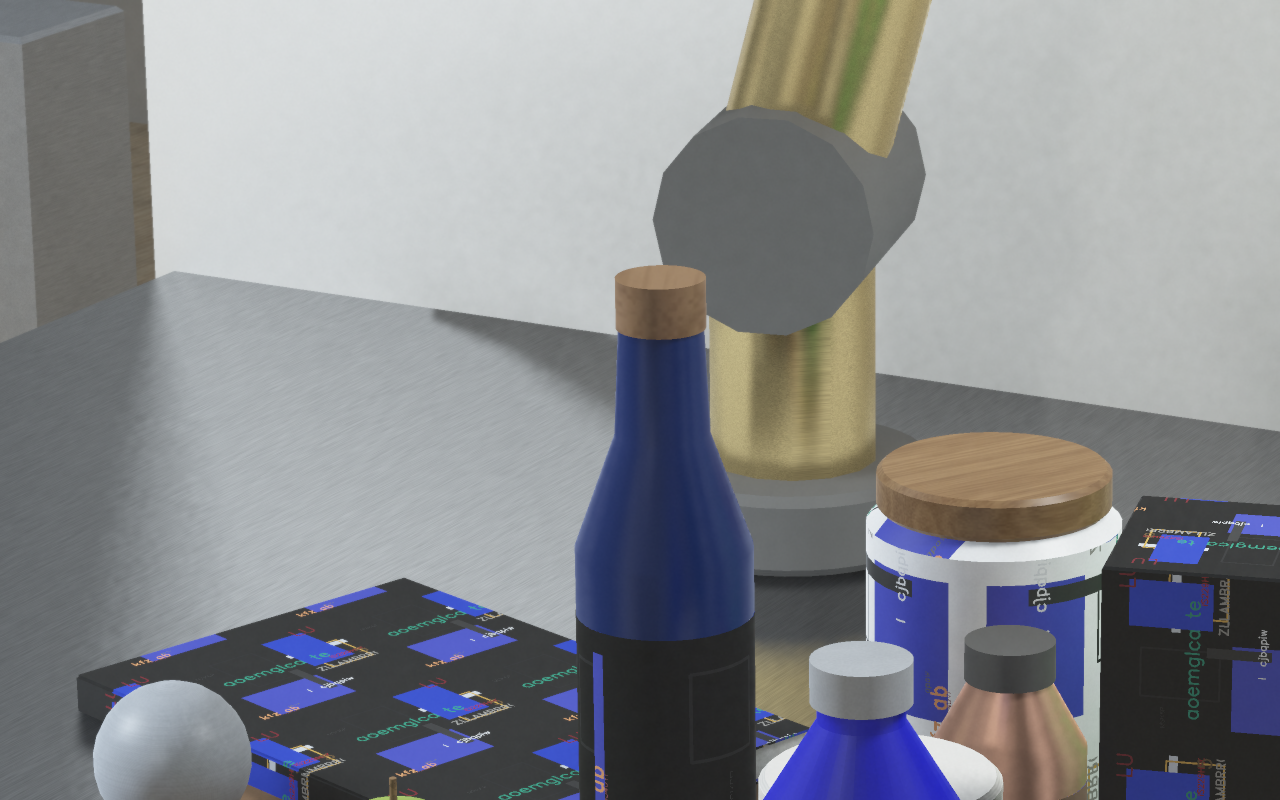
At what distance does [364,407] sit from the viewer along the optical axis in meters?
2.206

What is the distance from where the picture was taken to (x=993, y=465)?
1.637 metres

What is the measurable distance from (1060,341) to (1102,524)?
576mm

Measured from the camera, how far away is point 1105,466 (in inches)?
64.31

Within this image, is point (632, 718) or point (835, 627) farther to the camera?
point (835, 627)

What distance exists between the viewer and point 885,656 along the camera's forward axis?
4.449 feet

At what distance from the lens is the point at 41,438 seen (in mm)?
2168

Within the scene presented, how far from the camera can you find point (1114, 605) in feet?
4.473

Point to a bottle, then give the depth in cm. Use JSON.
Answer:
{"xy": [664, 572], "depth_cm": 155.0}

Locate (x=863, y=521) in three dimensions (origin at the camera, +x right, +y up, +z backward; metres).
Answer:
(0.093, -0.050, -1.963)

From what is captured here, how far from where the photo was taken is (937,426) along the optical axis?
216.4cm

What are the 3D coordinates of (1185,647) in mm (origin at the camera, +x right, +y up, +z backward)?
(157, -71, -1361)

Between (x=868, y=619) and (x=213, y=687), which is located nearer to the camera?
(x=868, y=619)

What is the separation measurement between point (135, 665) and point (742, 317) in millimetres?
297

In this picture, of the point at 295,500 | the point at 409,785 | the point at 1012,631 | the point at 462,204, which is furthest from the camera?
the point at 462,204

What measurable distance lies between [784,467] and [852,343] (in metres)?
0.059

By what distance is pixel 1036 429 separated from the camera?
215.8 centimetres

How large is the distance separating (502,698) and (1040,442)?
0.253 metres
